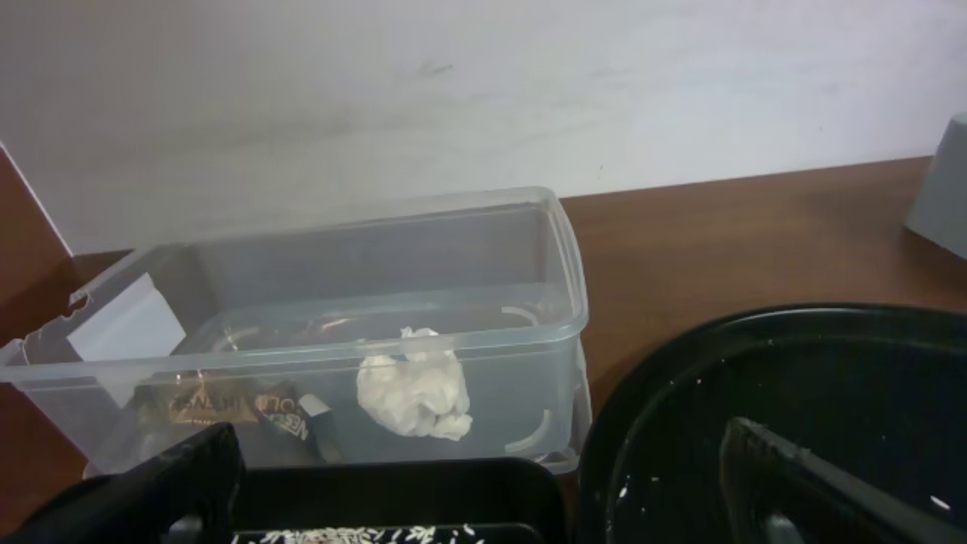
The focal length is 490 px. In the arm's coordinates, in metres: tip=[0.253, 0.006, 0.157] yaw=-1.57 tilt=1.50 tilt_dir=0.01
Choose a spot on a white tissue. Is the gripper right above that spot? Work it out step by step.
White tissue: pixel (411, 393)
Spot straight below the gripper: below the picture
Error right in the picture ≈ -0.051 m
Error up in the picture ≈ 0.134 m
Picture right, in the arm's axes = (cos(yaw), sin(yaw)) = (cos(-1.57), sin(-1.57)) = (0.001, -1.000)
Picture up, in the arm's axes = (-sin(yaw), cos(yaw)) = (1.000, 0.001)
Move = error right × picture right + error up × picture up = -0.051 × (0.001, -1.000) + 0.134 × (1.000, 0.001) = (0.134, 0.051) m
New position = tip + move = (0.253, 0.006) + (0.134, 0.051) = (0.387, 0.057) m
Length of the move = √(0.134² + 0.051²) = 0.143 m
Lined up (within 0.02 m)? 0.143 ≥ 0.02, so no
